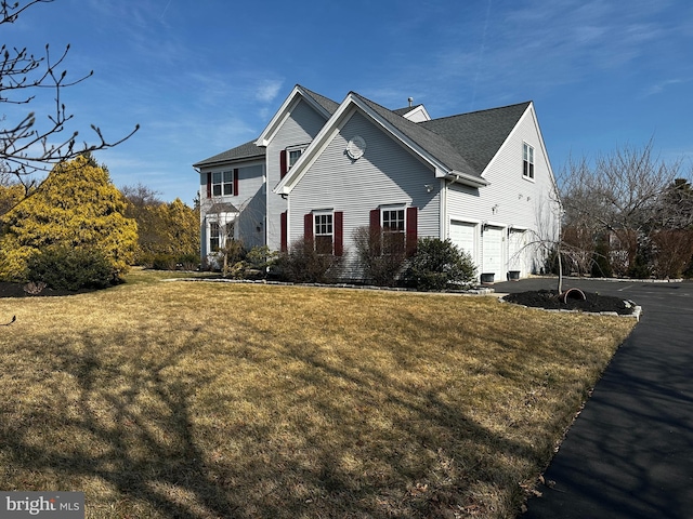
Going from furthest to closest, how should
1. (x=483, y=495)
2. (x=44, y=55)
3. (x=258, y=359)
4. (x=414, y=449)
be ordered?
(x=258, y=359) → (x=414, y=449) → (x=483, y=495) → (x=44, y=55)

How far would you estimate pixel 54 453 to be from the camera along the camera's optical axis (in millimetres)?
3225

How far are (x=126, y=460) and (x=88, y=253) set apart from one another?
39.6 feet

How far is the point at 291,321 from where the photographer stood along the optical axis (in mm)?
8250

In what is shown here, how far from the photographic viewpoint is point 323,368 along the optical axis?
209 inches

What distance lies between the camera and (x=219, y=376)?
494cm

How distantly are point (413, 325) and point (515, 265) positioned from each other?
13.2m

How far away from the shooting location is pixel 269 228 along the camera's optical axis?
67.5ft

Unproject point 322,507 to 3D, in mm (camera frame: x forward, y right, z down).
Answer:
(2576, -148, 1505)

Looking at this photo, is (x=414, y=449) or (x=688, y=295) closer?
(x=414, y=449)

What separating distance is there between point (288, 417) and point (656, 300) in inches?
477

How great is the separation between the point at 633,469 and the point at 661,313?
27.0 ft

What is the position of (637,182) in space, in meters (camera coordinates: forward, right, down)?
(27.11, 18.53, -4.93)

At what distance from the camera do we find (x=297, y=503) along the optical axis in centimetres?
262

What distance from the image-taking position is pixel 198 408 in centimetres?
408

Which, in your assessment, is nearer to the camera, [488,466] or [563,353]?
[488,466]

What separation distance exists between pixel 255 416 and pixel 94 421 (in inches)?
56.2

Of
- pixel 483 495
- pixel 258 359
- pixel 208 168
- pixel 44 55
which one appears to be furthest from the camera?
pixel 208 168

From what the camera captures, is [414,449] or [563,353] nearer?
[414,449]

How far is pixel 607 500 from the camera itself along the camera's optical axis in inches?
106

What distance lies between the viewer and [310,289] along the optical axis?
45.5 feet

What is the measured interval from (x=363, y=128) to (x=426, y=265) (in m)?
5.94

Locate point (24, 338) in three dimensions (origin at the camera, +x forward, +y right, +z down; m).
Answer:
(6.80, -5.15, 1.27)
